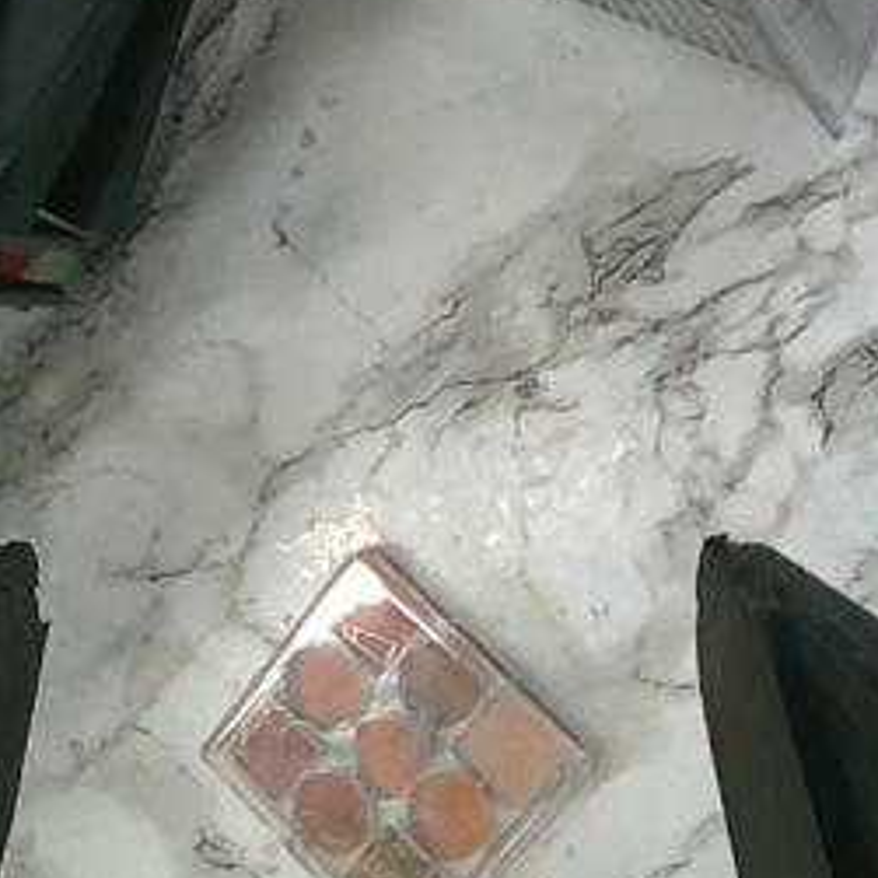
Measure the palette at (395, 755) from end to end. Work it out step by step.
Real size ≈ 7.0 cm
Edge pixels: (284, 644), (502, 862)
Size in the image = √((502 − 284)² + (862 − 644)²) = 308 px
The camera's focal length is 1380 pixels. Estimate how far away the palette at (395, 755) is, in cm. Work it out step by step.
Distance = focal length × real size ÷ size in the image = 1380 × 7.0 ÷ 308 = 31.4 cm
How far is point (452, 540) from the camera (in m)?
0.311
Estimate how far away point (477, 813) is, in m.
0.304
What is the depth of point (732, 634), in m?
0.137
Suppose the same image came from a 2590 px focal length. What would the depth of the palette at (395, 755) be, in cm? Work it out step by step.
Distance = focal length × real size ÷ size in the image = 2590 × 7.0 ÷ 308 = 58.9 cm
